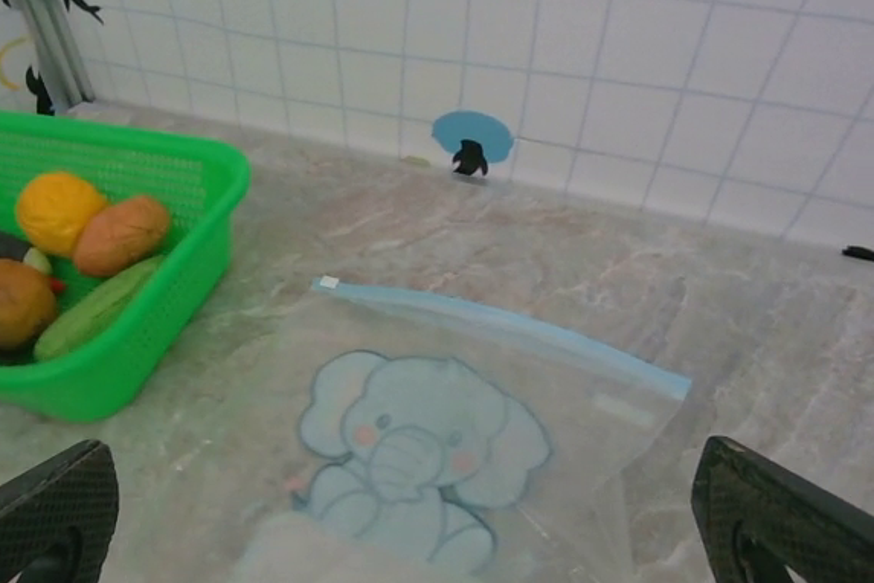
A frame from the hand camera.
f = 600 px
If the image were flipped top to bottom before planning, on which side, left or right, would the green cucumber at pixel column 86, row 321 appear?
left
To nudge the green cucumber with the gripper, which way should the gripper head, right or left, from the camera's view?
left
